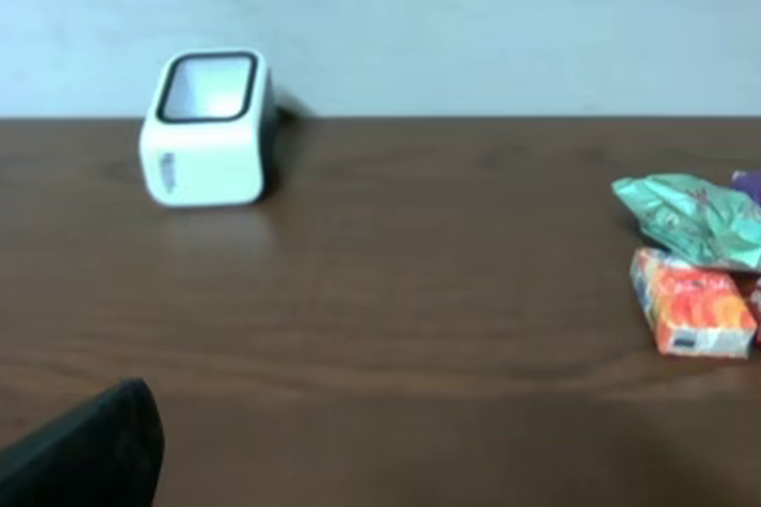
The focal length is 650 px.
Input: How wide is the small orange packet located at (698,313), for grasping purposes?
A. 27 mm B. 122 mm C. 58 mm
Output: C
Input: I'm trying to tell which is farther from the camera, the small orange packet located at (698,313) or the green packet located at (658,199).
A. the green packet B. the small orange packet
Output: A
